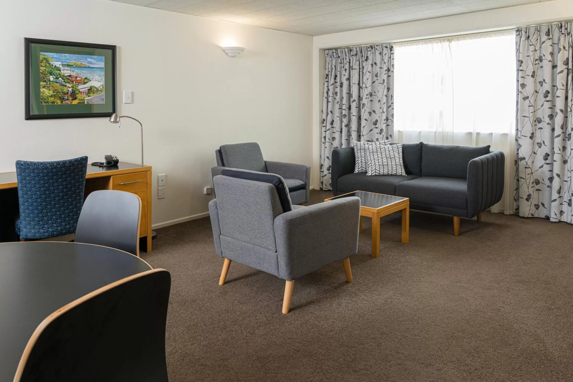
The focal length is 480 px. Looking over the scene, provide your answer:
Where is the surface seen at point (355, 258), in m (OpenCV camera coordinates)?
(0.59, 0.58, 4.11)

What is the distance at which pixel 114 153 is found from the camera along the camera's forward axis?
4652 mm

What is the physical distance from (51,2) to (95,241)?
9.28ft

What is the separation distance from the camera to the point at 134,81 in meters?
4.74

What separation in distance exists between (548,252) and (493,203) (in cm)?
99

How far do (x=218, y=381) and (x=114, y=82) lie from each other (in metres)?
3.27

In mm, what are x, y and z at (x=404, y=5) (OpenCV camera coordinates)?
(1197, -1888, 4824)

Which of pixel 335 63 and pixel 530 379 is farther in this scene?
pixel 335 63

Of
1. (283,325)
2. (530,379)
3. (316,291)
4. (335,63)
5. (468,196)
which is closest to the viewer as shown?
(530,379)

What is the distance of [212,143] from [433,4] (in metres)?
2.83

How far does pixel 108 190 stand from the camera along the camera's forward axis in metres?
2.21

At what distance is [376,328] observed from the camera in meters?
2.83

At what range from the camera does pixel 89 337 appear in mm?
975

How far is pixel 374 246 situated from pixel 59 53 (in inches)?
126

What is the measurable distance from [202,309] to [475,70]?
4423 millimetres

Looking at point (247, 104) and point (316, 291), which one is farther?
point (247, 104)

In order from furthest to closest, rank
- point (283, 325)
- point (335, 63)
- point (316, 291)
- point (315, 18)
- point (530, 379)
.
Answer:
point (335, 63), point (315, 18), point (316, 291), point (283, 325), point (530, 379)

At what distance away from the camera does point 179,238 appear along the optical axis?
187 inches

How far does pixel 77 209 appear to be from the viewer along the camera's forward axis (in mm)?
3500

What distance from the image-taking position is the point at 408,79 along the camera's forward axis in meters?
6.27

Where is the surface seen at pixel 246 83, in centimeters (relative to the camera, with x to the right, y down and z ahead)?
(-50, -134, 594)

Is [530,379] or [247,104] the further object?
[247,104]

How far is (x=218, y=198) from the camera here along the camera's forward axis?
332 cm
